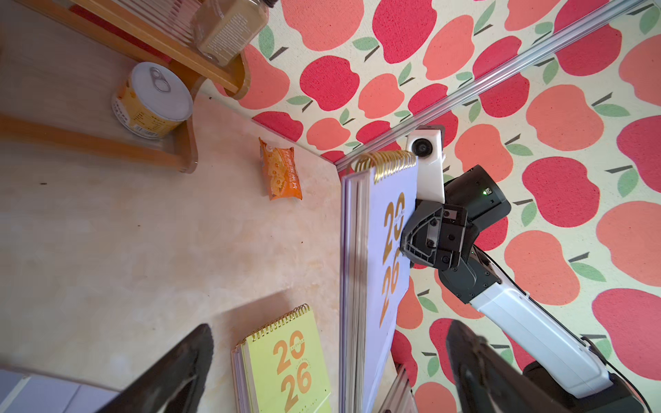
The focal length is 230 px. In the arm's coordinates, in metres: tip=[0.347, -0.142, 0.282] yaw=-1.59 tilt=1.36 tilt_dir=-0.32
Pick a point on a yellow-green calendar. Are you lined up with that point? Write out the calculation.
Yellow-green calendar: pixel (279, 364)
Going straight down, the gripper lands at: (90, 385)
Offset right in the picture ≈ 0.185 m
Offset up in the picture ≈ 0.034 m
Picture right, in the arm's axes = (cos(yaw), sin(yaw)) = (cos(-1.59), sin(-1.59)) = (-0.019, -1.000)
Picture up, in the arm's axes = (-sin(yaw), cos(yaw)) = (1.000, -0.019)
Move = offset right * picture right + offset up * picture up = 0.185 * (-0.019, -1.000) + 0.034 * (1.000, -0.019) = (0.030, -0.186) m
Target = tip + move = (0.347, -0.142) + (0.030, -0.186) = (0.377, -0.328) m
Distance to move = sqrt(0.030^2 + (-0.186)^2) = 0.188 m
Lined up (within 0.02 m)? 0.188 >= 0.02, so no
